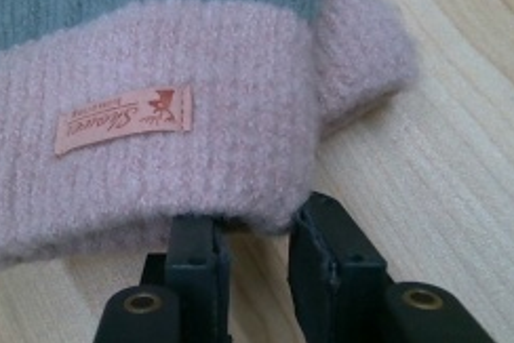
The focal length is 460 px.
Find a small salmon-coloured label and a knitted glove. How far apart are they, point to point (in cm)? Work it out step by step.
Small salmon-coloured label: at (150, 110), depth: about 8.2 cm
Knitted glove: at (173, 22), depth: about 8.7 cm
Offset in the image plane: about 1.8 cm
Depth offset = 8.7 - 8.2 = 0.5 cm
Total distance = sqrt(offset in the image plane^2 + depth offset^2) = sqrt(1.8^2 + 0.5^2) = 1.9 cm
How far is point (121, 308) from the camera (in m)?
0.065
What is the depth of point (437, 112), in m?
0.127
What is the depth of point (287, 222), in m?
0.083
